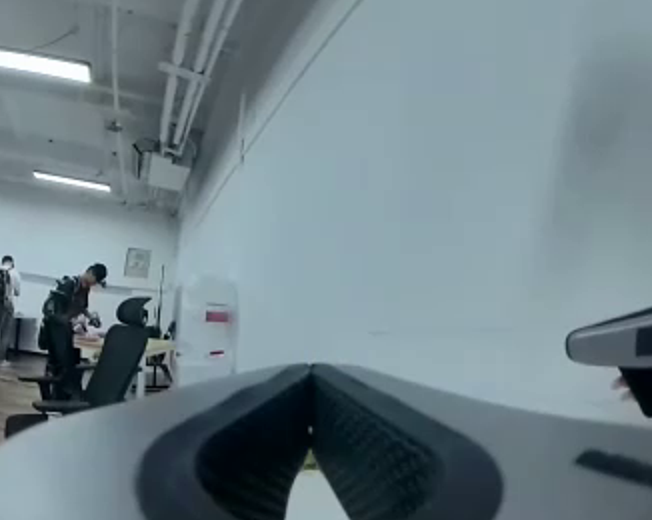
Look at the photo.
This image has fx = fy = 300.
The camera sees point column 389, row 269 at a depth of 0.68 metres.
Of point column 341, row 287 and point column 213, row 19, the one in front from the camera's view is point column 341, row 287.
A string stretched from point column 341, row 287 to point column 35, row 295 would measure 5.44 metres.
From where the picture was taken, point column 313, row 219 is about 1.00 metres away.
